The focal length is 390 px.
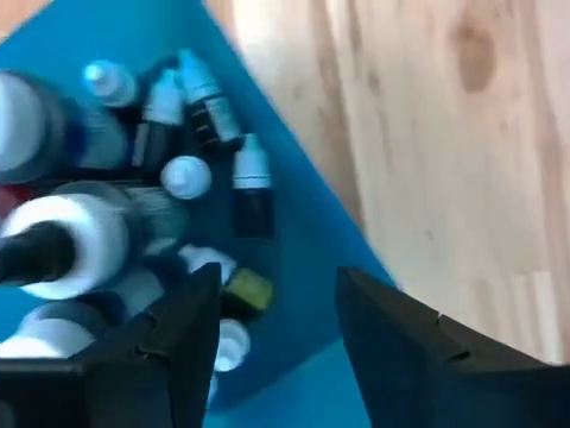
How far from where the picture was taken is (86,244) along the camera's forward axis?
0.350ft

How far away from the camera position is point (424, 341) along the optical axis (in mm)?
68

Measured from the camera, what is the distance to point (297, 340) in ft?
0.652

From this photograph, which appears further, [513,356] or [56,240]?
[56,240]

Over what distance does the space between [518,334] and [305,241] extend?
0.119m

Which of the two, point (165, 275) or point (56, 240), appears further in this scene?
point (165, 275)

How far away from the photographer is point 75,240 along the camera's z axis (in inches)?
4.18

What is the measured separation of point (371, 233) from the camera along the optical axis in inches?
7.72

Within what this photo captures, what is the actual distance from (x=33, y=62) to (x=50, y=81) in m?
0.012

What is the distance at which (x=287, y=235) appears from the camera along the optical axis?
194 mm

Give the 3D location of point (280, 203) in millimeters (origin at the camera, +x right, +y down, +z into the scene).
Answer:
(-3, -5, 192)

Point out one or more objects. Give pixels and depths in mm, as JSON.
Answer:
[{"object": "food coloring", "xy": [82, 226], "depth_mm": 107}]

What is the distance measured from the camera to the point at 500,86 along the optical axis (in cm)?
19.3

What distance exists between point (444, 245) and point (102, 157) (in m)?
0.164

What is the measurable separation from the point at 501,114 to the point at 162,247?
171mm

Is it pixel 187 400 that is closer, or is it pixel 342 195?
pixel 187 400

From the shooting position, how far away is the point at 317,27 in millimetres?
186

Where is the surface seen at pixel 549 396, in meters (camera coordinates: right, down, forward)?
(0.029, 0.020, 0.045)
